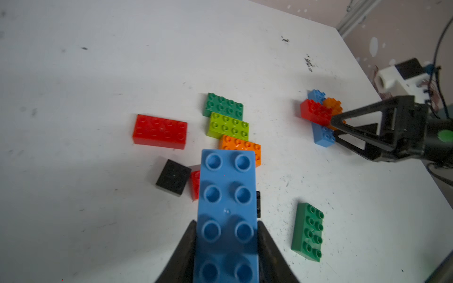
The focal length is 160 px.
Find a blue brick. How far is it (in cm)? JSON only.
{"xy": [227, 227], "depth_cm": 8.1}
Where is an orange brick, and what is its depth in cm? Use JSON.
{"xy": [232, 143], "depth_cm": 23.4}
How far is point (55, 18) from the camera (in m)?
0.237
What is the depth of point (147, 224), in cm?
17.8
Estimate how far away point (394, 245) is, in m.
0.293
